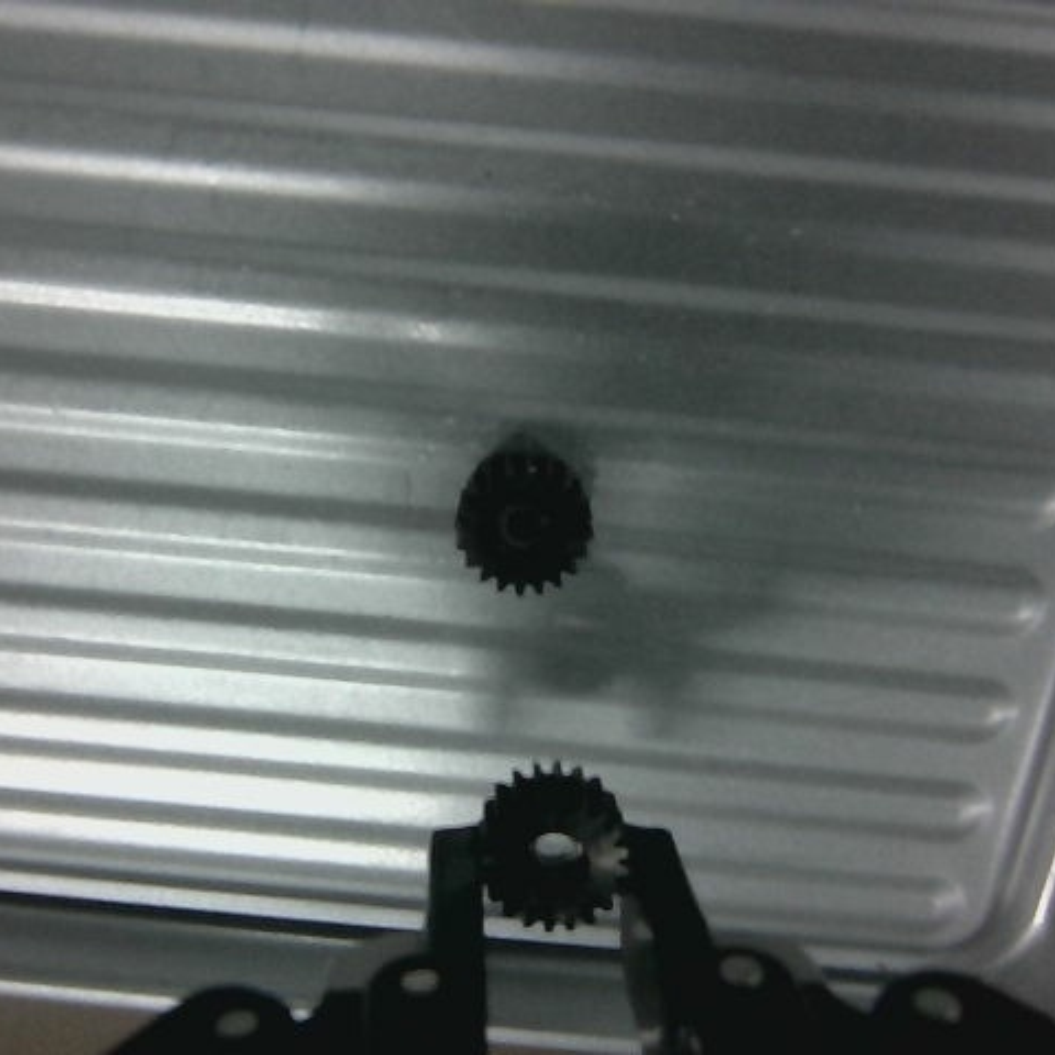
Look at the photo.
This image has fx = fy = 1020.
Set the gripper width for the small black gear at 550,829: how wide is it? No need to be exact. 2cm
